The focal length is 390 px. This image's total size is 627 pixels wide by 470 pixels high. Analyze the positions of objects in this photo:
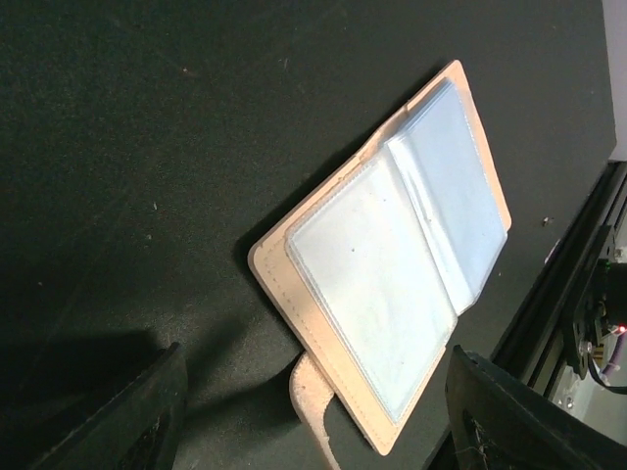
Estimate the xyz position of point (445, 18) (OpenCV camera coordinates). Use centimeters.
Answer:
(6.8, -11.5, 19.9)

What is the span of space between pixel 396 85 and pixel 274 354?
12.3 centimetres

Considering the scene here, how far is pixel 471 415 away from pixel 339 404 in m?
0.068

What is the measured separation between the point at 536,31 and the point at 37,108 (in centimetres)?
34.6

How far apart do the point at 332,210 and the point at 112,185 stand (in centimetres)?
6.8

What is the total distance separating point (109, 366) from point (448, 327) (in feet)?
0.481

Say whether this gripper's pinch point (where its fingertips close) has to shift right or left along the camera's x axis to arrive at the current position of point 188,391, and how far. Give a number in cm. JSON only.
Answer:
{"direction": "left", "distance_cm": 3.4}

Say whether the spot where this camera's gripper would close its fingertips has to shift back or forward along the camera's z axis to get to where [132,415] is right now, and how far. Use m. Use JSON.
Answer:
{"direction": "back", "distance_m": 0.026}

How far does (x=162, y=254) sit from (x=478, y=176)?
0.538 ft

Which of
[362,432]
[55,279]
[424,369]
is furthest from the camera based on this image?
[424,369]

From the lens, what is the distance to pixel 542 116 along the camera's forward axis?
0.303m

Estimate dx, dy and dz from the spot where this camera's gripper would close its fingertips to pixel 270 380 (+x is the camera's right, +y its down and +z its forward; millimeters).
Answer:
(-14, 11, 24)

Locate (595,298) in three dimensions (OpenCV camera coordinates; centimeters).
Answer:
(26.7, 5.7, 36.1)

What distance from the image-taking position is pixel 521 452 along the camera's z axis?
0.062m

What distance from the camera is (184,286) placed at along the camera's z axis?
0.101 metres

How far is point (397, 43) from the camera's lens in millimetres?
169

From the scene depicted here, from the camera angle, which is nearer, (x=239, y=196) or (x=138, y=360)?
(x=138, y=360)

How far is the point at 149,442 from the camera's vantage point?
80mm

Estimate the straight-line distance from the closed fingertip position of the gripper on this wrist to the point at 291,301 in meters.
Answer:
0.029

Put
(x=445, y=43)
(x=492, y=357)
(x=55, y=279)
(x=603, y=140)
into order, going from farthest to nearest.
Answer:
(x=603, y=140) > (x=492, y=357) > (x=445, y=43) > (x=55, y=279)

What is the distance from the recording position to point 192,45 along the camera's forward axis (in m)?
0.103

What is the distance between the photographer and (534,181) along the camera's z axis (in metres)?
0.287

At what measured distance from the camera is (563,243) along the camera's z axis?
388 millimetres

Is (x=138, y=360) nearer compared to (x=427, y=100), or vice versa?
(x=138, y=360)

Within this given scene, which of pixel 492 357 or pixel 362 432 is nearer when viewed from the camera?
pixel 362 432

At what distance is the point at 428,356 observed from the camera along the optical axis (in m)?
0.172

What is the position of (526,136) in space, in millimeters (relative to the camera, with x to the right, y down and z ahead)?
(154, -74, 277)
